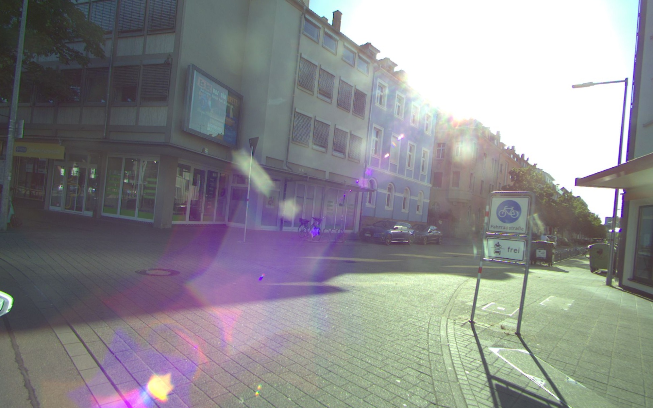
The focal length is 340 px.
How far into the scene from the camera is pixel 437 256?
18201mm

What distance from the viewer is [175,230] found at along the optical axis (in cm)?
1422

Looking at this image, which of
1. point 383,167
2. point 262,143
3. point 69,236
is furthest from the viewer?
point 383,167

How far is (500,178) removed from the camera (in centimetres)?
5100

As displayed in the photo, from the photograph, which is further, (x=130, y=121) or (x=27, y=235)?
(x=130, y=121)

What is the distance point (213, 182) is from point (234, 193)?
4.49ft

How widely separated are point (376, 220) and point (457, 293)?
1843cm

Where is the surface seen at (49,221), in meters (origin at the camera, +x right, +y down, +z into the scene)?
(-10.86, 0.30, 13.08)

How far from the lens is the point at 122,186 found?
15.1 metres

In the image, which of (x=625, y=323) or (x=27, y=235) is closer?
(x=625, y=323)

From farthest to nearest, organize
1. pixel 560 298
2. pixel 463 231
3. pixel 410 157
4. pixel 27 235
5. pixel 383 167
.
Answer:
1. pixel 463 231
2. pixel 410 157
3. pixel 383 167
4. pixel 27 235
5. pixel 560 298

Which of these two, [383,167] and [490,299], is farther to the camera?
[383,167]

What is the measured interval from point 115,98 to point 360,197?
51.3 feet

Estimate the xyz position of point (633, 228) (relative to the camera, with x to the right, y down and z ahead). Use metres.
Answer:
(10.12, 0.48, 11.10)

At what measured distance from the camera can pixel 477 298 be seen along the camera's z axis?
305 inches

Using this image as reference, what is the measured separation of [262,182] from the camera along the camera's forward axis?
58.8 feet

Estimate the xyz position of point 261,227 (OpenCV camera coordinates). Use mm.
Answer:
(-3615, 770, 18257)

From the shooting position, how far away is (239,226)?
59.9ft

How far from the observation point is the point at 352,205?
24151 mm

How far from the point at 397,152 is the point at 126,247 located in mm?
23215

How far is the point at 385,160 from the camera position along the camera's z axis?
88.7 feet

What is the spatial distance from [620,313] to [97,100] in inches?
851

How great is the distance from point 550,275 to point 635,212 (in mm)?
3940
